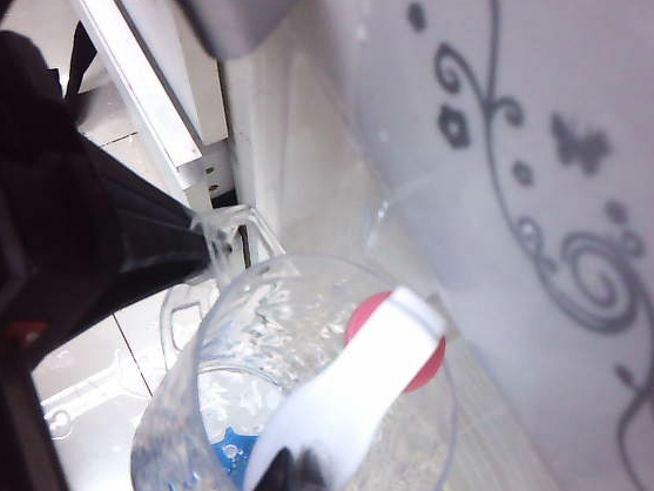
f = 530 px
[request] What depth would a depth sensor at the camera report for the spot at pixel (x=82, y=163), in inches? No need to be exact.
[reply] about 5 in
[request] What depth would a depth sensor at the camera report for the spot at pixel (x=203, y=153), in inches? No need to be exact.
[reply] about 17 in
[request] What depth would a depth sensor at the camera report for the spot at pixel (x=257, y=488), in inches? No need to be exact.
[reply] about 3 in
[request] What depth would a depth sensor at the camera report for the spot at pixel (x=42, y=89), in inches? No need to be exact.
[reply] about 5 in
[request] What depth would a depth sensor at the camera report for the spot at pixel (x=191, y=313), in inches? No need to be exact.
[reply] about 10 in
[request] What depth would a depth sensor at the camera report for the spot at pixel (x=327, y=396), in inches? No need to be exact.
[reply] about 4 in
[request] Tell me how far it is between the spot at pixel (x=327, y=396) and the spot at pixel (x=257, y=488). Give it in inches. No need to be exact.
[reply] about 1 in
